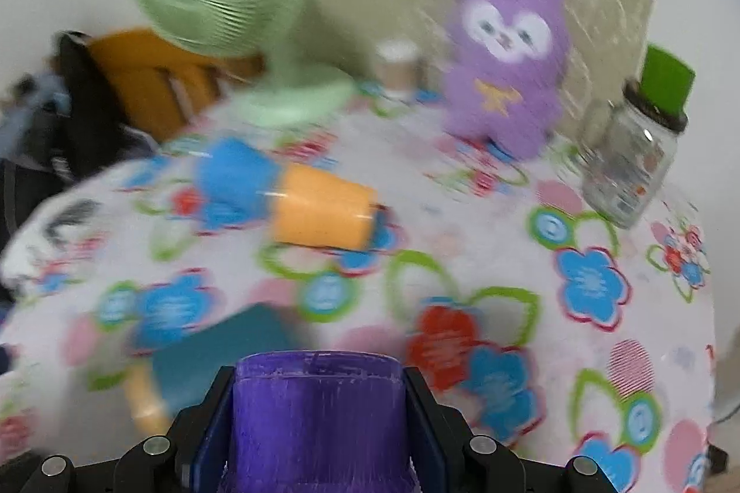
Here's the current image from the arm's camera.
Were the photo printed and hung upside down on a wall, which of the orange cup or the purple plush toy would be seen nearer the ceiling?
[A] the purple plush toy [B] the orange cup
[B]
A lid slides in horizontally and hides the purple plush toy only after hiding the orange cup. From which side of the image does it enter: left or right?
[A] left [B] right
[A]
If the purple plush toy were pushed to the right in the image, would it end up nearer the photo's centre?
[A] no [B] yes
[A]
